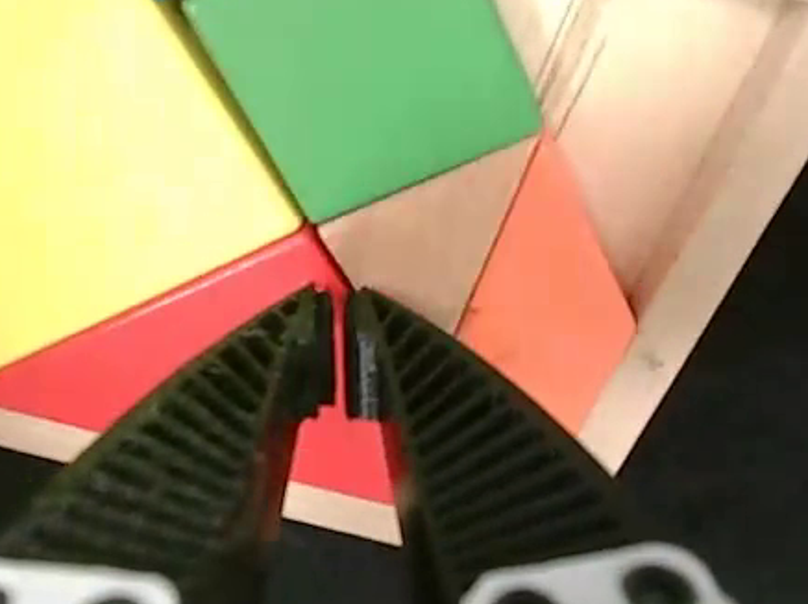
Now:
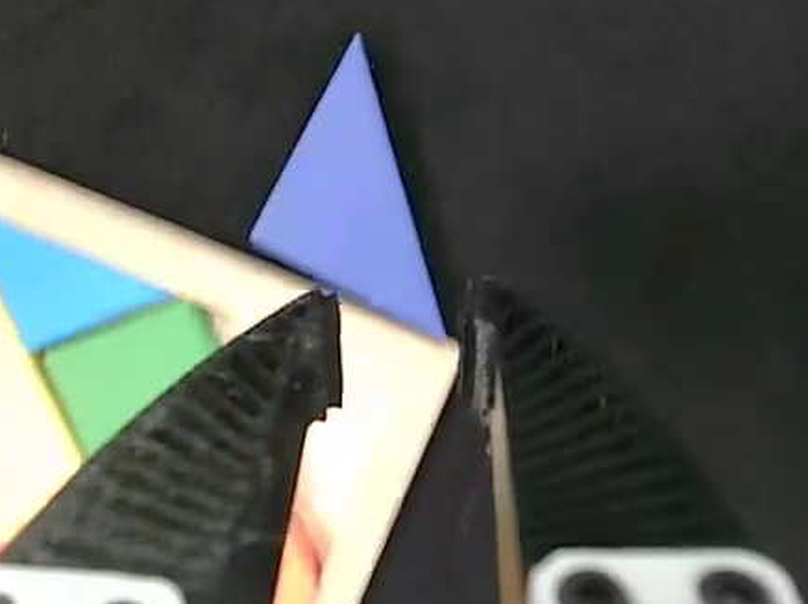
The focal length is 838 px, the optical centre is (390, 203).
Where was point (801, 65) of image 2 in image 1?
out of view
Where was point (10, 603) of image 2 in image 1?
on the gripper
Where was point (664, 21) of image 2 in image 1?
out of view
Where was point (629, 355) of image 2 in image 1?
out of view
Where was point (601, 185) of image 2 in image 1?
out of view
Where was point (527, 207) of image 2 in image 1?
out of view
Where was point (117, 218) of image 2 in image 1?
out of view
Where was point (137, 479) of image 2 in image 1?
on the gripper
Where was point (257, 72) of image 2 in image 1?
out of view
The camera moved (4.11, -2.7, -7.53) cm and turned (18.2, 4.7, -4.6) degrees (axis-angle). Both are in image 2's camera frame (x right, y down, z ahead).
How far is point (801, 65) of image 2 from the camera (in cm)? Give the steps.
Match in image 1: out of view, so can't triangulate
Depth ≈ 18.3 cm
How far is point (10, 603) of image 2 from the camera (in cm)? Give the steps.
Match in image 1: it moves with the camera, so can't triangulate
Depth ≈ 7.5 cm
